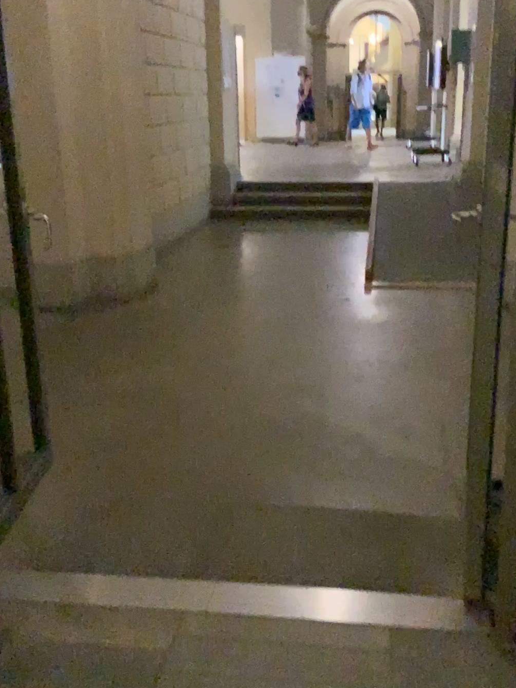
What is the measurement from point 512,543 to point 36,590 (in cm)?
143

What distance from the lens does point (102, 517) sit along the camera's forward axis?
9.79 ft

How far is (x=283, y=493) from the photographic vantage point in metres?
3.13

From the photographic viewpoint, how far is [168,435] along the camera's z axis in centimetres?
367

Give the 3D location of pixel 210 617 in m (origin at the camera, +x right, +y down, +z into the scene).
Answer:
(-0.14, 0.79, 2.39)

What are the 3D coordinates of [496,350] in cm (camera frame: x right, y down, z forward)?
(65, 2, 222)

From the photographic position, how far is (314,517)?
293 cm

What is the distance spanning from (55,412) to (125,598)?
160cm

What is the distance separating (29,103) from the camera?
15.9 ft

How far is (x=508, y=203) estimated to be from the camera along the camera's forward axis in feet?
6.79

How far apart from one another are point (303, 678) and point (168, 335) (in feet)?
10.2

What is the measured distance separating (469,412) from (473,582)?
0.51m

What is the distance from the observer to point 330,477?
325cm

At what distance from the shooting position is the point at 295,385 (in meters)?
4.25

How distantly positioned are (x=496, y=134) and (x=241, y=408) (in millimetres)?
2105

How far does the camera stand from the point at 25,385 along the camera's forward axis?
3139 mm

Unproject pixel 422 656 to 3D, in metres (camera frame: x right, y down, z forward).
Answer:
(0.44, 0.84, 2.20)
